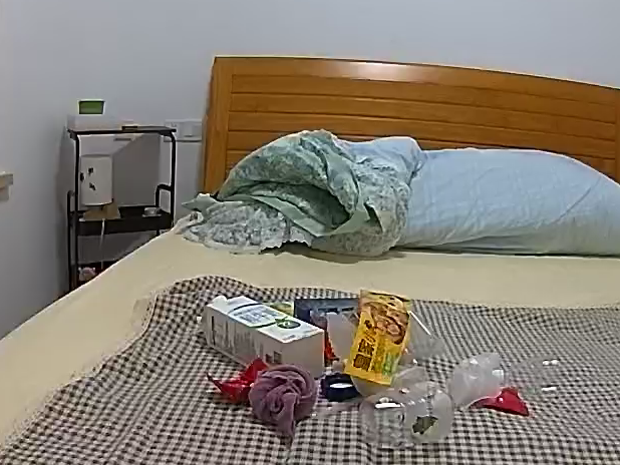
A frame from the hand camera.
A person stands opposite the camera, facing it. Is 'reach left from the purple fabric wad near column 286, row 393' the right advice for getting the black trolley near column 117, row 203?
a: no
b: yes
a

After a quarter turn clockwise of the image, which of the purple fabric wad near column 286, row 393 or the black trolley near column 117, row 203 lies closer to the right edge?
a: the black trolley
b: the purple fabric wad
a

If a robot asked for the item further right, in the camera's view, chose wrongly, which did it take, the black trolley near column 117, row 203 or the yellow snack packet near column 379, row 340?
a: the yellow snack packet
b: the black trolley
b

